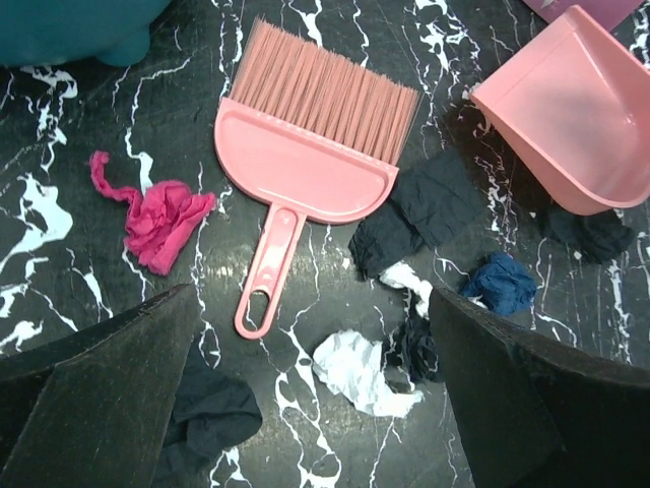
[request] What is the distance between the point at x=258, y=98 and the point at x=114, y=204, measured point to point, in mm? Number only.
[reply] 107
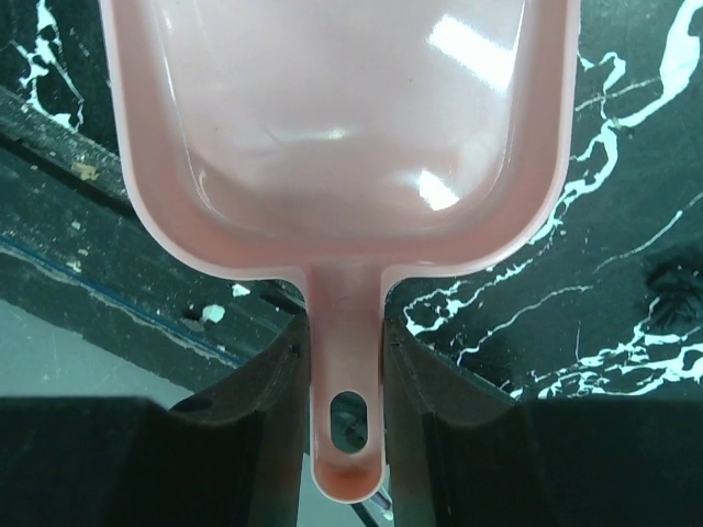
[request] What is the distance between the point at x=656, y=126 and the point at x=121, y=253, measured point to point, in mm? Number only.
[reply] 271
